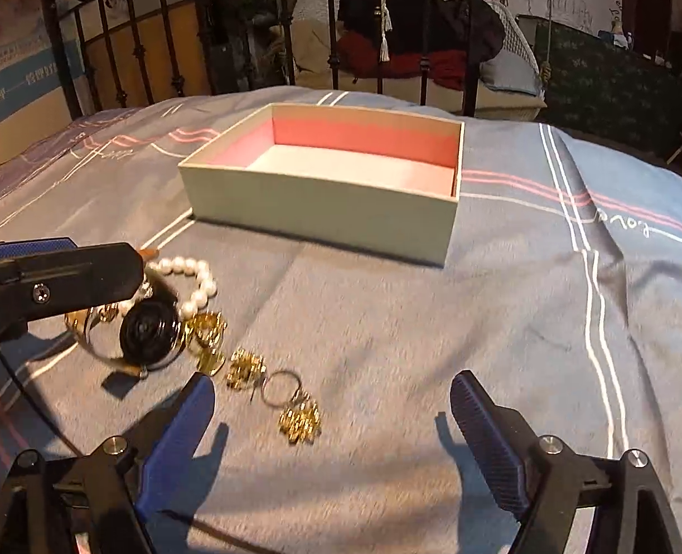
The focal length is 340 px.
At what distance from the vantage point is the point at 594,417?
0.397 ft

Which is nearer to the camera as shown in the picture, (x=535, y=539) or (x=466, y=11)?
(x=535, y=539)

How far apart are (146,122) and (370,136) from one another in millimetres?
399

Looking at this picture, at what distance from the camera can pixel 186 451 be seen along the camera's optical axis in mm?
78

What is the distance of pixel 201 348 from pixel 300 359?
0.051 metres

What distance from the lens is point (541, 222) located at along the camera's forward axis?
0.240 m

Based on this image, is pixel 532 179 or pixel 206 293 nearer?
pixel 206 293

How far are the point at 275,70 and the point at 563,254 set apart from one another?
4.450 ft

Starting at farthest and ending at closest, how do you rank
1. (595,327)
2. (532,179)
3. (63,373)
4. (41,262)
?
(532,179) → (595,327) → (63,373) → (41,262)

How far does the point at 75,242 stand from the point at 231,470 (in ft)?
0.805

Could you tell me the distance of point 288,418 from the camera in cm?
13.5

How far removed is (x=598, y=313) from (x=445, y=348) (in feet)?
0.384

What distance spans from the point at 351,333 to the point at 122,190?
282 mm

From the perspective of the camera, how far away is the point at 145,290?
0.185m

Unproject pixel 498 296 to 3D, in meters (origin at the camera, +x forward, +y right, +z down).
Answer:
(0.178, 0.089, 0.011)

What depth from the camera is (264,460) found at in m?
0.120

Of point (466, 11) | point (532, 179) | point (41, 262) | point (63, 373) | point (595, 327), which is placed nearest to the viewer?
point (41, 262)

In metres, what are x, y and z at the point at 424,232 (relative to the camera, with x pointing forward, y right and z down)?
(0.199, 0.050, -0.027)

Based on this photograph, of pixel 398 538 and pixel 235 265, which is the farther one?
pixel 235 265

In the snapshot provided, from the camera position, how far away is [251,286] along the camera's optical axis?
19.6cm

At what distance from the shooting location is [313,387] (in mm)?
147

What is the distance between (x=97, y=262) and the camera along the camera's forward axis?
8.3 centimetres

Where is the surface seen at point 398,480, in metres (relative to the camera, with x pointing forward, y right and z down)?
(0.112, 0.022, 0.077)
